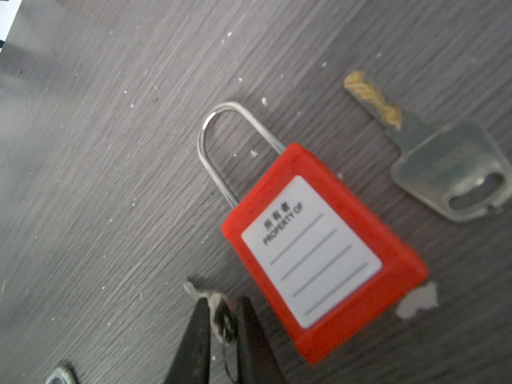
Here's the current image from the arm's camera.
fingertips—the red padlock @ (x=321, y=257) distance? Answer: About 4.6 centimetres straight-line.
